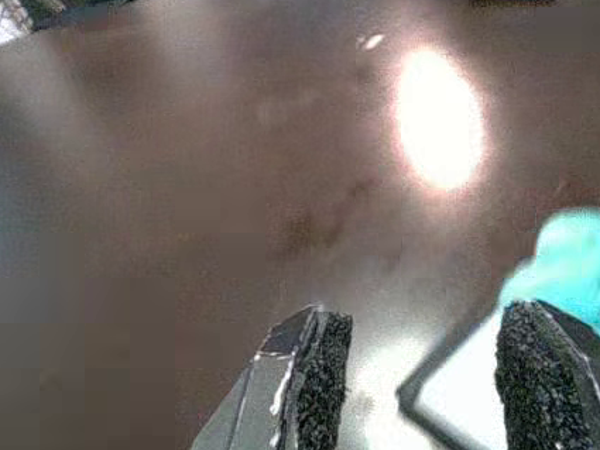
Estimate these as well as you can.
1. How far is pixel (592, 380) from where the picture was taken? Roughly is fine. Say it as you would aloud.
Three inches.
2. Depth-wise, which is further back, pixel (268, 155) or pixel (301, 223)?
Pixel (268, 155).
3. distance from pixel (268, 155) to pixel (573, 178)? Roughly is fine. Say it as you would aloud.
Seven inches.
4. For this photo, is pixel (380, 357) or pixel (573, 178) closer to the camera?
Pixel (380, 357).
